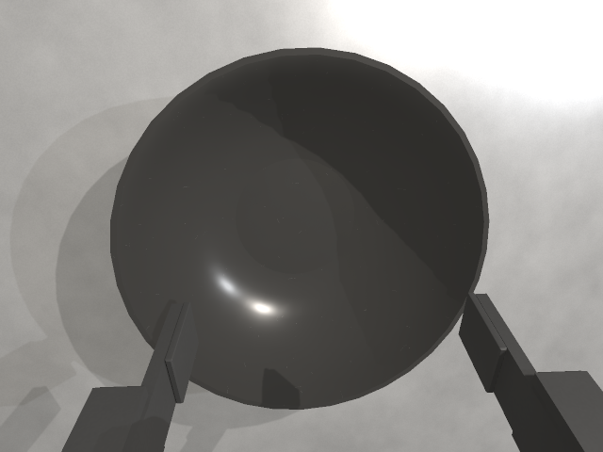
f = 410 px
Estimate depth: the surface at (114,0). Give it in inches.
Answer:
9.1 inches from the camera.
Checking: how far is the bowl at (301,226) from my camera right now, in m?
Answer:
Its depth is about 0.279 metres.
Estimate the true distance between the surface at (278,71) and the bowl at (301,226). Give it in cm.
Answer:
Estimated: 10.7 centimetres.
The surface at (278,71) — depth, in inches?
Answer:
Close to 8.2 inches.
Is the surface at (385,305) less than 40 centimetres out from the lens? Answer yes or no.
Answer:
Yes.
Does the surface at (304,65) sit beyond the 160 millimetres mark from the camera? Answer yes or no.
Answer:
Yes.
